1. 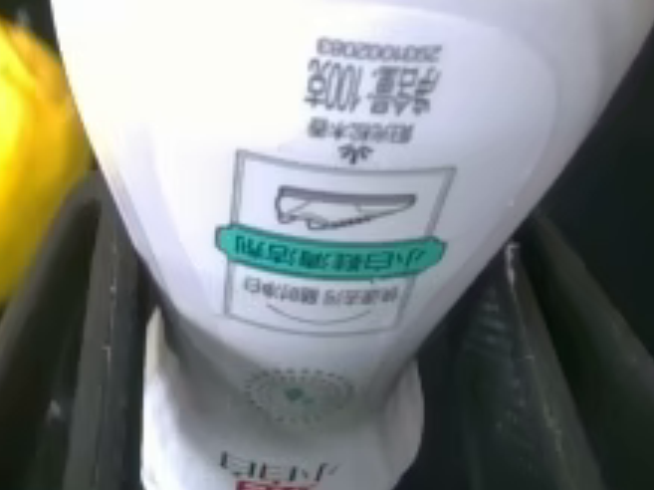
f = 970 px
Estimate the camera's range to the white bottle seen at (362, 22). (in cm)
I'd say 8.0 cm.
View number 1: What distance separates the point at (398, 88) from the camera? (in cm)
8.4 cm, roughly.
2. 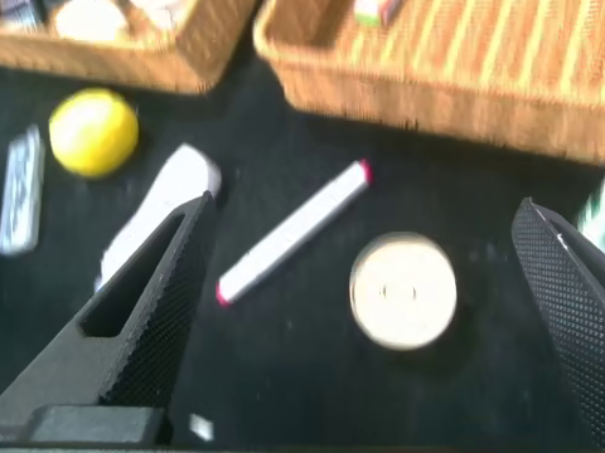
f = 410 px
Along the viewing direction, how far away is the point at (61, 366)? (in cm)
Approximately 7.5 cm.
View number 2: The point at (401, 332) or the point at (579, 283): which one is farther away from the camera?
That would be the point at (401, 332).
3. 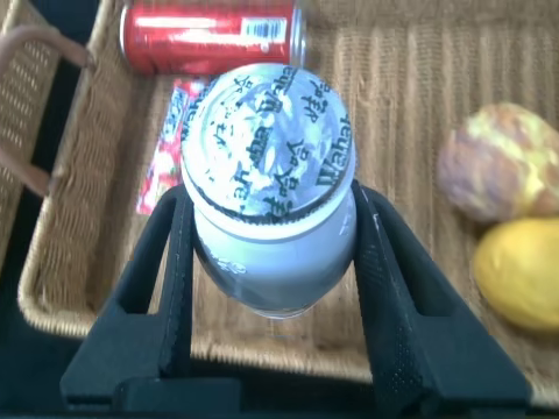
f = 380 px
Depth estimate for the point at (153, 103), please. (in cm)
I'd estimate 34.2 cm.
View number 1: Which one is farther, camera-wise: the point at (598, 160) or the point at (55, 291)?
That's the point at (598, 160).
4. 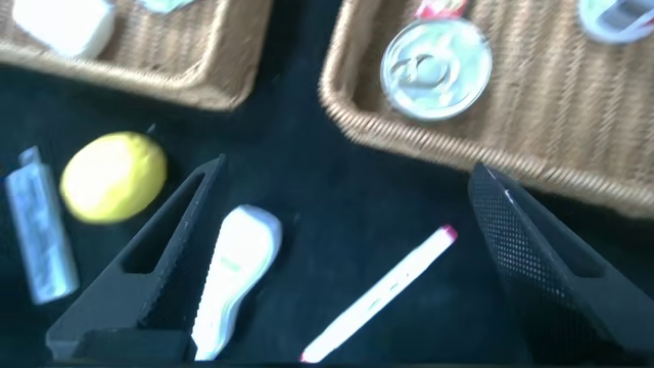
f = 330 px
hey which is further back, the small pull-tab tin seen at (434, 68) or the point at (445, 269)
I'd go with the point at (445, 269).
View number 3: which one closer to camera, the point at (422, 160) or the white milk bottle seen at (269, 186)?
The white milk bottle seen at (269, 186) is closer.
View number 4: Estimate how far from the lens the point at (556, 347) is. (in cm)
Roughly 7.8 cm from the viewpoint.
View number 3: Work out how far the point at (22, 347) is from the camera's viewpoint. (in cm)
28.4 cm.
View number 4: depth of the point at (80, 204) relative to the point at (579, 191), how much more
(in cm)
That's about 5.5 cm.
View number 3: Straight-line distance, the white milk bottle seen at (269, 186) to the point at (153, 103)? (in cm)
30.6 cm or so.
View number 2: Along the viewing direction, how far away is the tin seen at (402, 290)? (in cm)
It's 25.3 cm away.
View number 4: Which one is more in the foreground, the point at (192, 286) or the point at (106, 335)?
Going with the point at (106, 335).
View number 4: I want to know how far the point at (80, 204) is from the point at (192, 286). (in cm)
22.0 cm
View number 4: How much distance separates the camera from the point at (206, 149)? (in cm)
Roughly 29.0 cm from the viewpoint.
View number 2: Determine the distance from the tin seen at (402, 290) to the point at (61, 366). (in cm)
About 20.8 cm apart.
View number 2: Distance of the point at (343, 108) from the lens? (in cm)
Approximately 34.2 cm.
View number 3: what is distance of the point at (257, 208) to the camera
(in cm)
It's roughly 7.4 cm from the lens.
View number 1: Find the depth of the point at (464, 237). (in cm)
The camera is 10.1 cm from the point at (464, 237).
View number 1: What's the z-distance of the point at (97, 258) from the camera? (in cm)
Approximately 11.2 cm.
